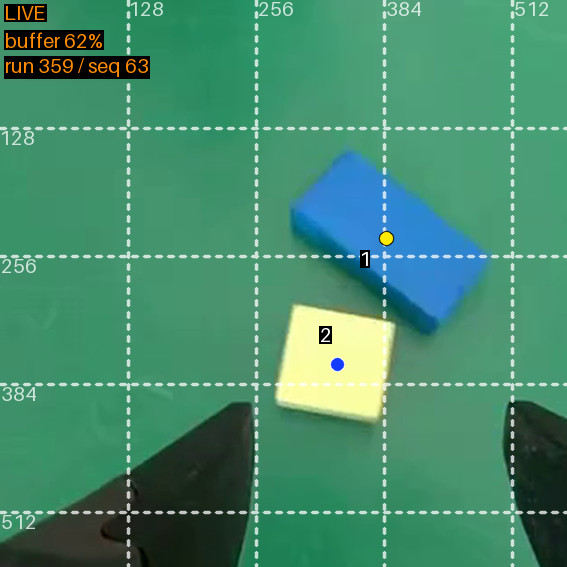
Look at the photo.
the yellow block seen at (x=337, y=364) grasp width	3.1cm
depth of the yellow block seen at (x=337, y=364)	17.2cm
